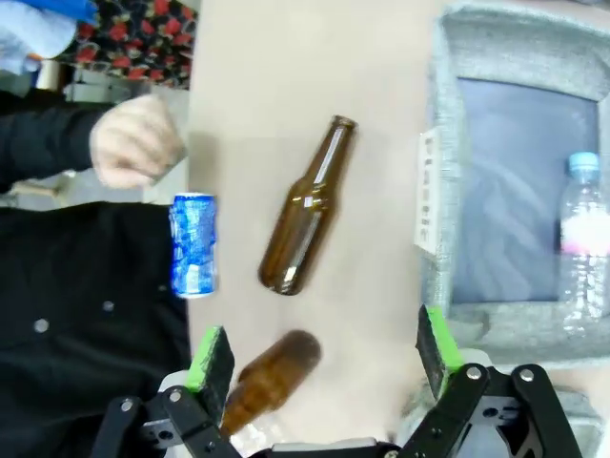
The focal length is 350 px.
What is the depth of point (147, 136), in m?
0.286
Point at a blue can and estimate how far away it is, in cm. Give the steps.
Location: (193, 244)
Edges: (193, 193), (193, 298)
Size in pixels = 298 − 193 = 105 px
Actual size ≈ 12.7 cm
Depth = focal length × actual size / size in pixels = 350 × 12.7 / 105 = 42.3 cm
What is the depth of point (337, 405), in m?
0.396
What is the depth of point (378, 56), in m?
0.337
